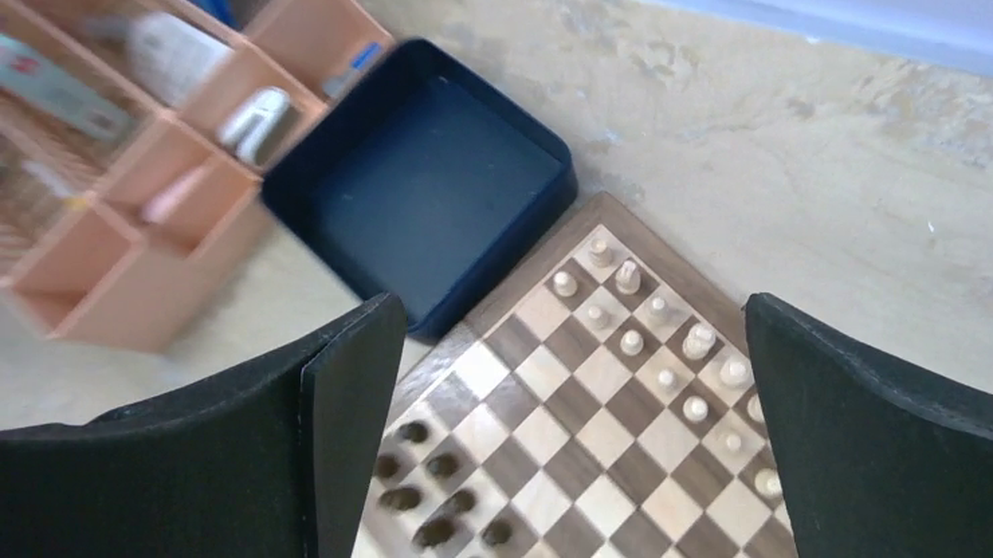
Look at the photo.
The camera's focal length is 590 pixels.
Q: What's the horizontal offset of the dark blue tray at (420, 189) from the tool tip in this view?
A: left by 5.2 inches
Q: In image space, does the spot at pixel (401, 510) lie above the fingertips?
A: no
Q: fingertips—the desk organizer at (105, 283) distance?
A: 16.2 inches
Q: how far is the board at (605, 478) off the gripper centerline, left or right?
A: right by 0.7 inches
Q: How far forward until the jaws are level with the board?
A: 1.5 inches
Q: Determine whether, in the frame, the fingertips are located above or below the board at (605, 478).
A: above
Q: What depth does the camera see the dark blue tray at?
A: 19.3 inches
